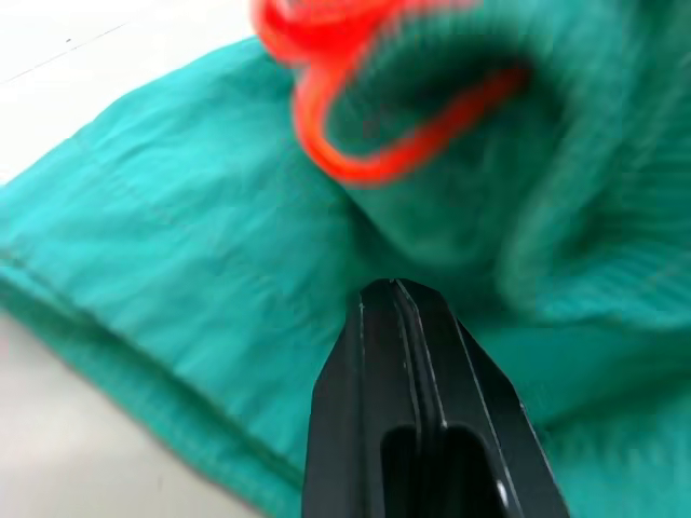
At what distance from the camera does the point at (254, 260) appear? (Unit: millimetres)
I'd estimate 88 mm.
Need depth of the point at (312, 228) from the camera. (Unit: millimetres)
91 mm or so.
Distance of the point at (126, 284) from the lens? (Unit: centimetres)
I'd estimate 8.3 cm.
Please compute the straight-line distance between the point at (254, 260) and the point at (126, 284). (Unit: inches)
Approximately 1.0 in.
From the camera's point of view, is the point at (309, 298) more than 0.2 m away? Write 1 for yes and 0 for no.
0
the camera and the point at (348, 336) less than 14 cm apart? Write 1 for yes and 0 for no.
1
